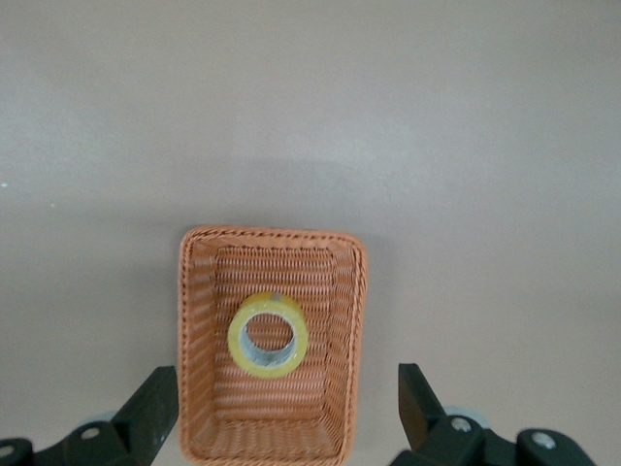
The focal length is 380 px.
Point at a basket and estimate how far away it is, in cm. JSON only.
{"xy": [240, 417], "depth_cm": 57.7}
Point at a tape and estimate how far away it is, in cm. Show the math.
Position in the image: (262, 363)
Edge pixels: (268, 292), (268, 377)
Apparent size = 377 − 292 = 85 px
True size ≈ 11.8 cm
Depth = focal length × true size ÷ apparent size = 380 × 11.8 ÷ 85 = 52.8 cm
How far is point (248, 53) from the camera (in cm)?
51.1
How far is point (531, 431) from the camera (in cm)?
9.8
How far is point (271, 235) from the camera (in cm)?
49.0
